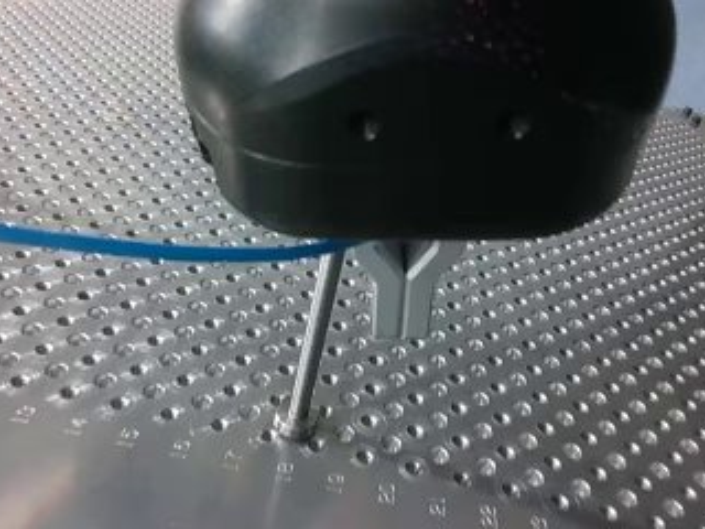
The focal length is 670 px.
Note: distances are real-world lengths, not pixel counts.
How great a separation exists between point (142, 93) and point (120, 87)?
0.059ft

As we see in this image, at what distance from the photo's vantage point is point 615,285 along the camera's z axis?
16.82 inches

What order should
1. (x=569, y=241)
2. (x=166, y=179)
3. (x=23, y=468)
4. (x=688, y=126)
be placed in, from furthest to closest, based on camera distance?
(x=688, y=126) → (x=569, y=241) → (x=166, y=179) → (x=23, y=468)

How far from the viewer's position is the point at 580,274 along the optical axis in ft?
1.409

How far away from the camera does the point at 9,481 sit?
22.6 cm

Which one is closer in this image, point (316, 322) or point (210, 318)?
point (316, 322)

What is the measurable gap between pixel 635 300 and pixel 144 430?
30.4 cm

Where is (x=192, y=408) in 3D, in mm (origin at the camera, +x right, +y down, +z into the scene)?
(-65, 58, 270)

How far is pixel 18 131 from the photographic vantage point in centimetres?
43.7

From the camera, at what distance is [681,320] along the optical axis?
410 mm

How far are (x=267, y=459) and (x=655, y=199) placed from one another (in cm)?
44.2

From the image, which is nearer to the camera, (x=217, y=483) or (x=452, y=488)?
(x=217, y=483)

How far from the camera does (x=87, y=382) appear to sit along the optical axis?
27.0 cm

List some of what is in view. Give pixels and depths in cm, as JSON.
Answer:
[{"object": "upright post", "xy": [309, 340], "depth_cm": 24.8}]

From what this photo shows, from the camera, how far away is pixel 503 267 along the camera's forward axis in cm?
41.7

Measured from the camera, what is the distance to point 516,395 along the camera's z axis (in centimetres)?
31.7

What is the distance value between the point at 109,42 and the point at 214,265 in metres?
0.355

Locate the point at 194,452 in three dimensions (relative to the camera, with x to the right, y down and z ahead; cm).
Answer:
(-5.9, 7.1, 25.1)
